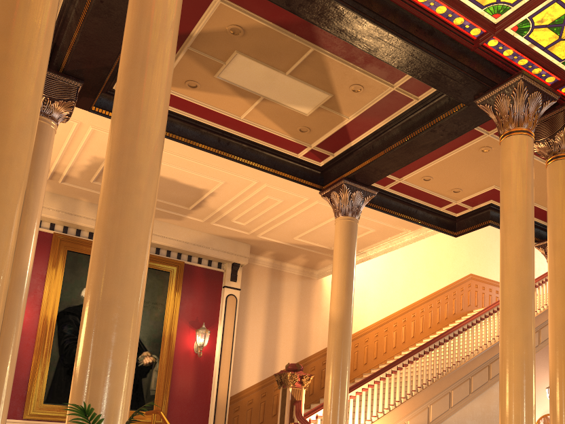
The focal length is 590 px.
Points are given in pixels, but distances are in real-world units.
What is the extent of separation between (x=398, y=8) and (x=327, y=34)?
87cm

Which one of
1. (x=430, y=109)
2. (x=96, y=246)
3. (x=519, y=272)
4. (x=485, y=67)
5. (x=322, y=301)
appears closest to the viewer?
(x=96, y=246)

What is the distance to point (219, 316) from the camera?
12.8m

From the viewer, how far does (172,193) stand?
437 inches

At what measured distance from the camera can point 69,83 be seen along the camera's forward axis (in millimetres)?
7297

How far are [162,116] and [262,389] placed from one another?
9.86 metres

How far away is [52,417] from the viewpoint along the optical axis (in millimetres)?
10548

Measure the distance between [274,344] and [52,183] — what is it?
18.7 ft

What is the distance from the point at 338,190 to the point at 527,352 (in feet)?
14.0

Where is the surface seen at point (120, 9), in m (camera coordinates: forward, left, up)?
(6.22, 1.52, 1.84)

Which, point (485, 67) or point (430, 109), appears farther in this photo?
point (430, 109)

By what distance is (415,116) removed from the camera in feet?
25.4

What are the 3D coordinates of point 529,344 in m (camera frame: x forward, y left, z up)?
(5.50, -2.44, -1.27)

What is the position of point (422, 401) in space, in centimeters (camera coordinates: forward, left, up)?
(1033, -261, -346)

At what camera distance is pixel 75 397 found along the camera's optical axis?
11.4 feet

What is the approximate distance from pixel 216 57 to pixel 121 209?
3754mm

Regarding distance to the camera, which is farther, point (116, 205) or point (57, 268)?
point (57, 268)

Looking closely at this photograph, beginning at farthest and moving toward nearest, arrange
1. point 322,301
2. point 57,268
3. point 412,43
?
point 322,301 > point 57,268 > point 412,43

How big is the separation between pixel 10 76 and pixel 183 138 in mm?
5541

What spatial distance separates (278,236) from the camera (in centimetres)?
1264

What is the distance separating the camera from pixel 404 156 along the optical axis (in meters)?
8.22

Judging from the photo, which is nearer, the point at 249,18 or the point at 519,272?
the point at 519,272

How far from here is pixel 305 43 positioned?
6.81 m
